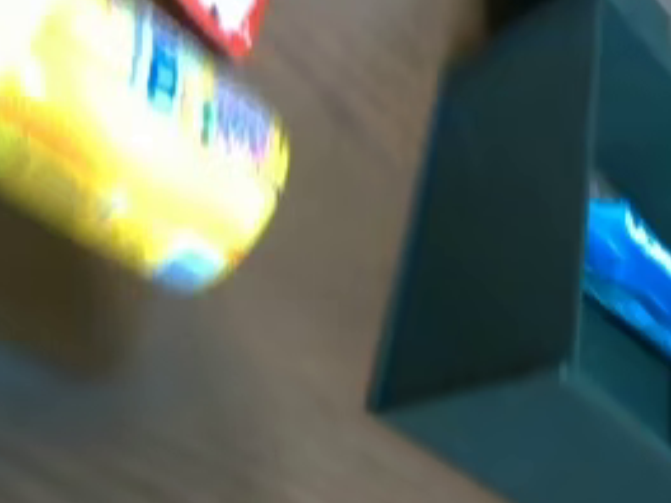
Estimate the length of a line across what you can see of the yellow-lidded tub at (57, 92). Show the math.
True size: about 5.8 cm
Edge pixels: (33, 212), (152, 14)
Apparent size = sqrt((152 - 33)^2 + (212 - 14)^2) = 231 px
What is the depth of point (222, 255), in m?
0.216
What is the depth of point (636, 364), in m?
0.408
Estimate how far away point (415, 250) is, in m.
0.321
